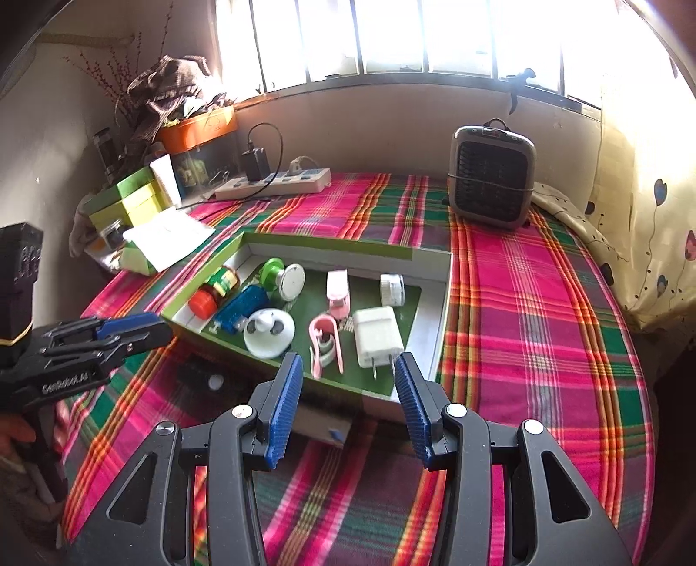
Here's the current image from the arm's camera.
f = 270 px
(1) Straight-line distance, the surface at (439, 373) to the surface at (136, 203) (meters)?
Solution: ~0.702m
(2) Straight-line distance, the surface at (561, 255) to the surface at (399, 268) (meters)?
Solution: ~0.233m
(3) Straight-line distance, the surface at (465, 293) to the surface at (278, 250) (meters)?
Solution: ~0.209m
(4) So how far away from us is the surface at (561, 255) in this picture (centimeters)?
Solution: Estimated at 26.7cm.
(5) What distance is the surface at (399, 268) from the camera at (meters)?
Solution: Roughly 0.257m.
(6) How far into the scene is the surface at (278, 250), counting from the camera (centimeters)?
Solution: Its depth is about 30.3cm.
